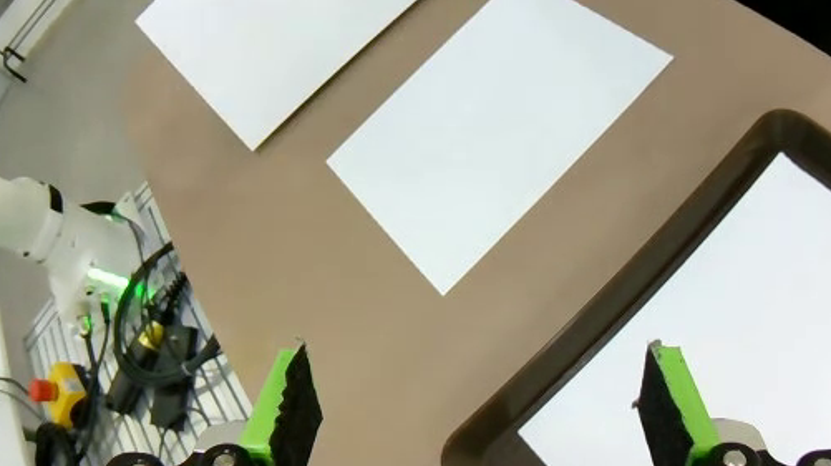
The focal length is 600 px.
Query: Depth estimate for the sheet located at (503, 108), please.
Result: 0.561 m
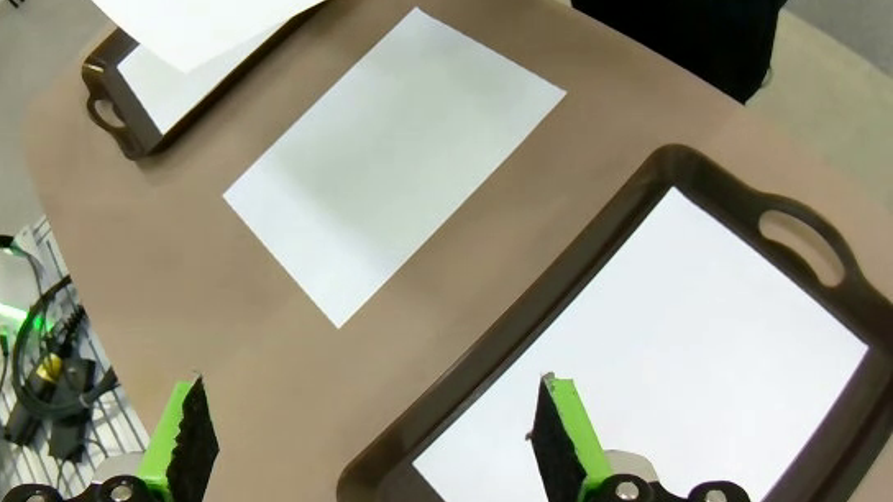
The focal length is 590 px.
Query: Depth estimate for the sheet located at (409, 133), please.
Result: 0.560 m
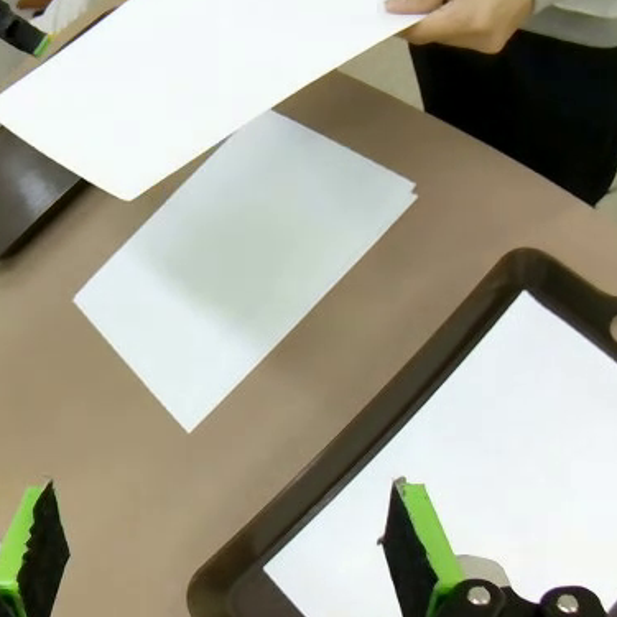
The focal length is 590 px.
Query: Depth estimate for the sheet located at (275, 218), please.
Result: 0.563 m
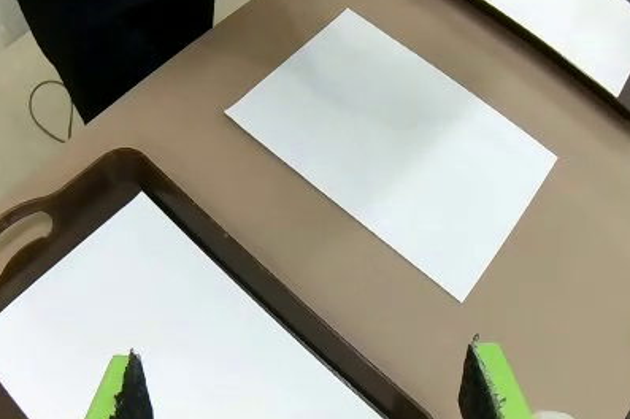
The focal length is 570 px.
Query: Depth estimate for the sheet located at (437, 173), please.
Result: 0.561 m
